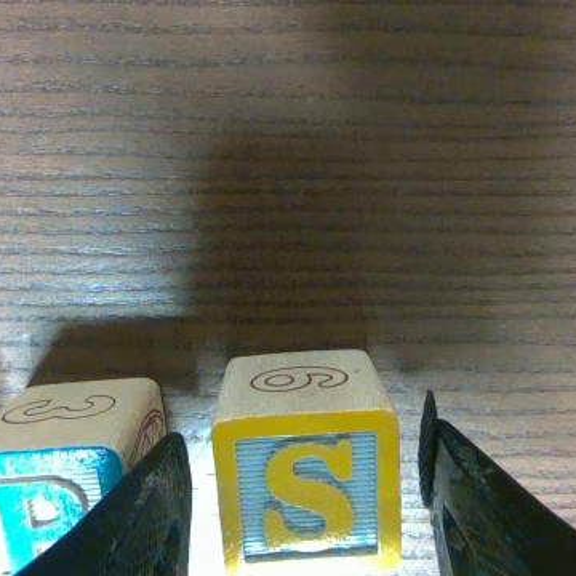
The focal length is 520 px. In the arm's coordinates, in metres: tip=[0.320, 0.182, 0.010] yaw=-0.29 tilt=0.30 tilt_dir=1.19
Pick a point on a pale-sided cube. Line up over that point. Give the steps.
Pale-sided cube: pixel (306, 434)
Going straight down, the gripper lands at: (294, 476)
Gap right in the picture ≈ 0.001 m
Gap up in the picture ≈ 0.014 m
Picture right, in the arm's axes = (cos(yaw), sin(yaw)) = (cos(-0.29), sin(-0.29)) = (0.958, -0.286)
Picture up, in the arm's axes = (-sin(yaw), cos(yaw)) = (0.286, 0.958)
Move = gap right × picture right + gap up × picture up = 0.001 × (0.958, -0.286) + 0.014 × (0.286, 0.958) = (0.005, 0.013) m
Goal = tip + move = (0.320, 0.182) + (0.005, 0.013) = (0.325, 0.195) m
Distance to move = √(0.005² + 0.013²) = 0.014 m
Lined up before the move (within 0.02 m)? 0.014 < 0.02, so yes
